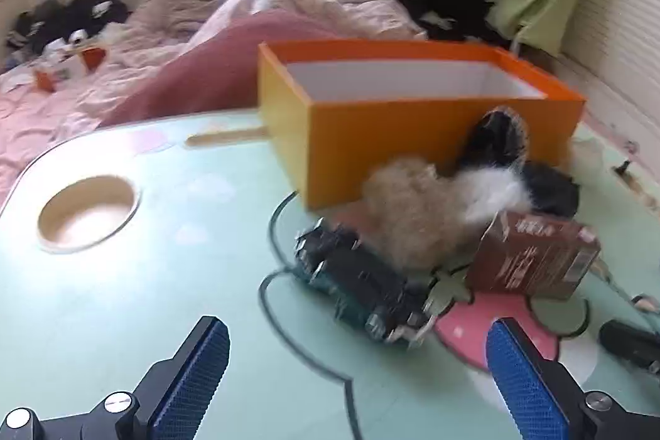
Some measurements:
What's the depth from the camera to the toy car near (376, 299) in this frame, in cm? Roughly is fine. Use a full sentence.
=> The estimated depth of the toy car near (376, 299) from the camera is 16 centimetres.
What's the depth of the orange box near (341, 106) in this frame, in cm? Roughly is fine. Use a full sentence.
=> The estimated depth of the orange box near (341, 106) from the camera is 20 centimetres.
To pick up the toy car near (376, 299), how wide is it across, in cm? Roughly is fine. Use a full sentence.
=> The span of the toy car near (376, 299) from edge to edge is 3 centimetres.
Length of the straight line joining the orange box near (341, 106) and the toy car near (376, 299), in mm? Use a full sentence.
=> The real-world distance between the orange box near (341, 106) and the toy car near (376, 299) is approximately 104 millimetres.
